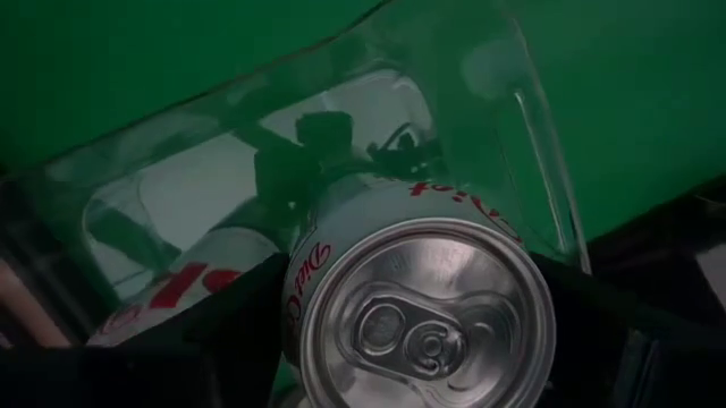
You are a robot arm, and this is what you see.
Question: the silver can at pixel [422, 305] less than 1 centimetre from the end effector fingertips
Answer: no

